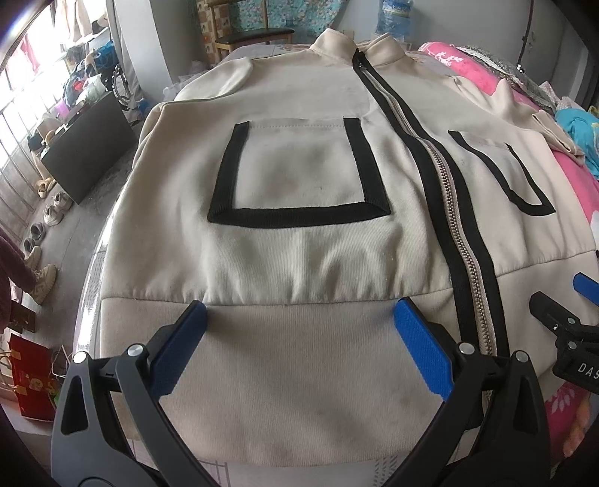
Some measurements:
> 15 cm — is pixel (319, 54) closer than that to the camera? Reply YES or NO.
NO
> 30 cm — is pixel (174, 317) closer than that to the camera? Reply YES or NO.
YES
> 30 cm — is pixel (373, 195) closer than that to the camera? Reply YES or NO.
YES
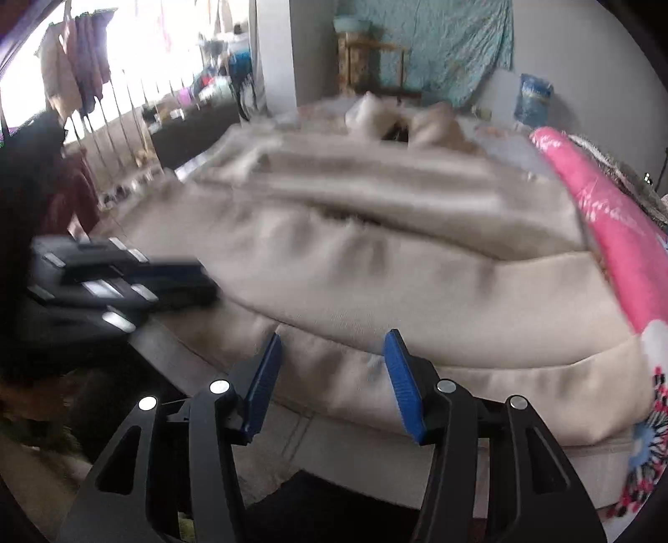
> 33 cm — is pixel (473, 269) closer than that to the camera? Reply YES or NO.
YES
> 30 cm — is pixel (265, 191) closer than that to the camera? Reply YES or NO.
YES
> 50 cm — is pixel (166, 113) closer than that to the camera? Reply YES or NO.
NO
